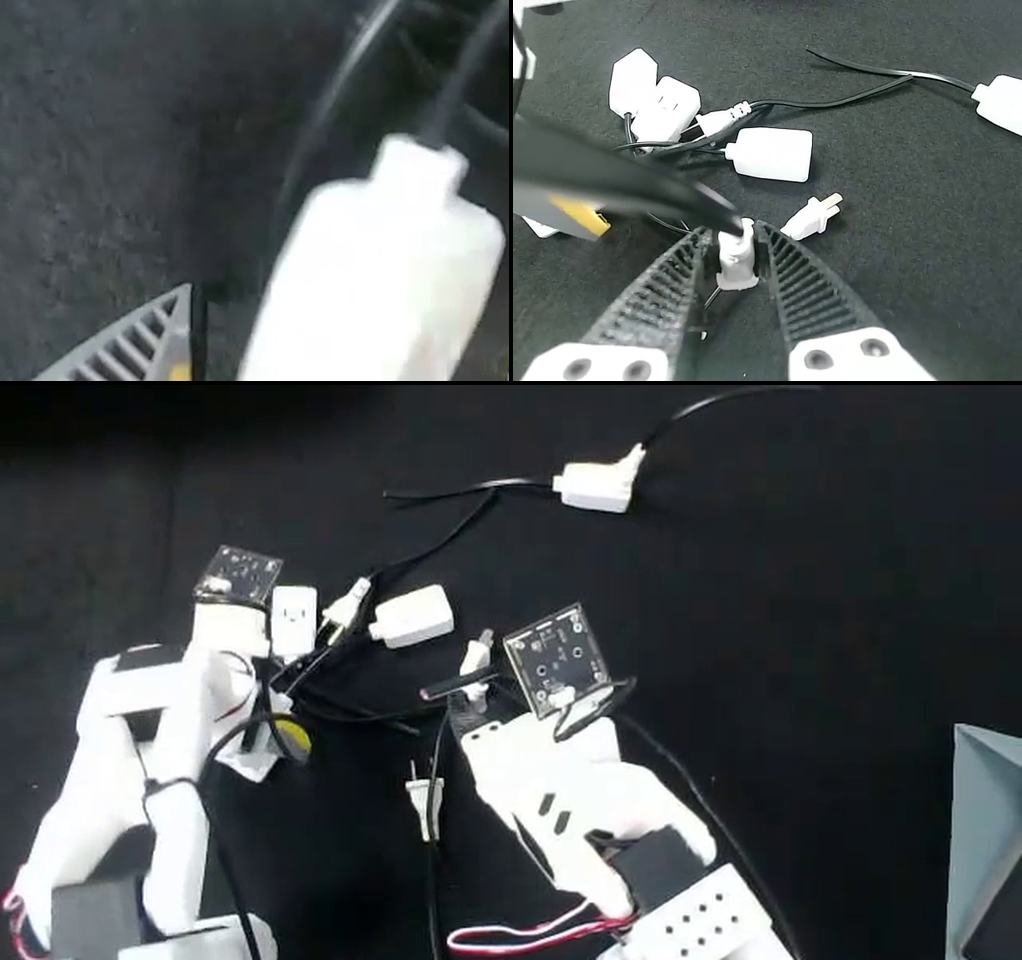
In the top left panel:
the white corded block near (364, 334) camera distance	9 cm.
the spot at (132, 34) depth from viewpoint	11 cm.
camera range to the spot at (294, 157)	12 cm.
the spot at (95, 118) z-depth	12 cm.
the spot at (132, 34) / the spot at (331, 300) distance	5 cm.
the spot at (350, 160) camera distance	12 cm.
